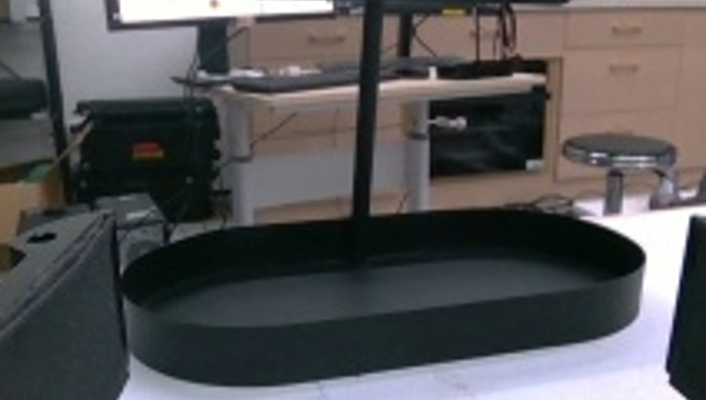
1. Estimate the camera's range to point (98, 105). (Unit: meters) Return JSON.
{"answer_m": 2.78}
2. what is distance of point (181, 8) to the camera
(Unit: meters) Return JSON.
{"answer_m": 1.69}
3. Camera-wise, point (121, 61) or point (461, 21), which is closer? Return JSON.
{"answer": "point (461, 21)"}
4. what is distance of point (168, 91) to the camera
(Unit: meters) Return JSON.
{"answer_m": 3.08}
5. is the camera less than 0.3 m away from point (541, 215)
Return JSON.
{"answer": false}
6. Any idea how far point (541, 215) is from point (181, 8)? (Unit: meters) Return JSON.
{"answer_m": 1.39}
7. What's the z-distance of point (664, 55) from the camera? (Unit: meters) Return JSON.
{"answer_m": 3.13}
